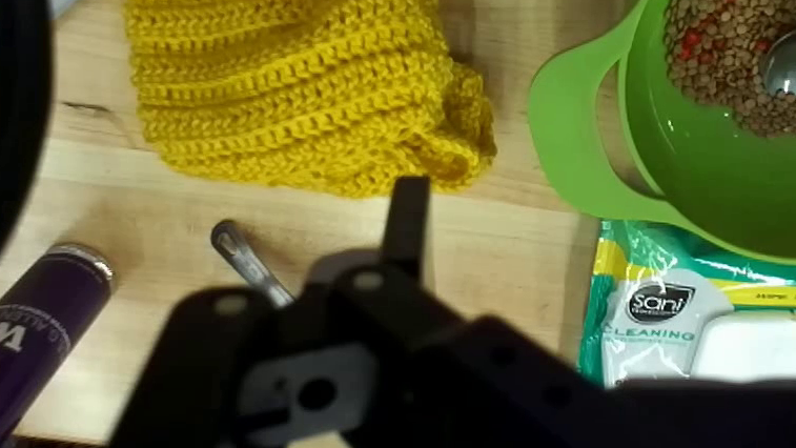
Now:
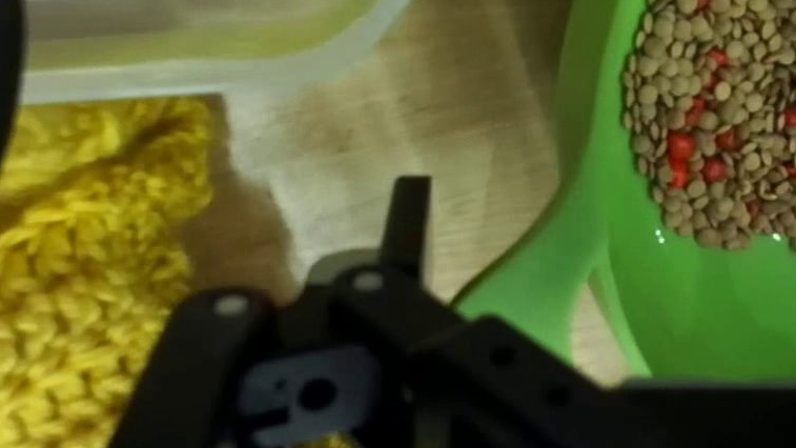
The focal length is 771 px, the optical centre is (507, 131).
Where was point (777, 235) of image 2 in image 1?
[728, 106]
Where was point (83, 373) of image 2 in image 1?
[391, 31]
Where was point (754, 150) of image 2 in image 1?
[731, 55]
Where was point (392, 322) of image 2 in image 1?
on the gripper
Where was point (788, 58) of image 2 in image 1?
[769, 11]
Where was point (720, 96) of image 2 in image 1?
[723, 18]
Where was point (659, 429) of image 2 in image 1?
on the gripper
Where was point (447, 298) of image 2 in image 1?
[540, 76]
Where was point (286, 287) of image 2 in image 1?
[462, 39]
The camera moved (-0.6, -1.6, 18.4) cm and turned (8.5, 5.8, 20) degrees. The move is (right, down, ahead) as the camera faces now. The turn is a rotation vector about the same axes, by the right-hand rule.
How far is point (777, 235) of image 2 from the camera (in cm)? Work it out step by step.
Same point in image 1: (728, 106)
Lens distortion: small
Without the rotation = (728, 106) rotated by (-8.5, -5.8, -20) degrees = (645, 158)
Parallax in x = 645 - 777 = -132 px
Pixels from centre = 645 - 507 = 138 px
Depth = (focal length * move right - pixels from centre * move ahead) / parallax = (771 * (-0.6) - 138 * 18.4) / (-132) = (-462.6 - 2539.2) / (-132) = -3001.8 / (-132) = 22.7 cm
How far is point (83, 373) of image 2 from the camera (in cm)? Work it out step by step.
Same point in image 1: (391, 31)
Lens distortion: small
Without the rotation = (391, 31) rotated by (-8.5, -5.8, -20) degrees = (304, 203)
Parallax in x = 304 - 83 = 221 px
Pixels from centre = 304 - 507 = -203 px
Depth = (focal length * move right - pixels from centre * move ahead) / parallax = (771 * (-0.6) - (-203) * 18.4) / 221 = (-462.6 - (-3735.2)) / 221 = 3272.6 / 221 = 14.8 cm
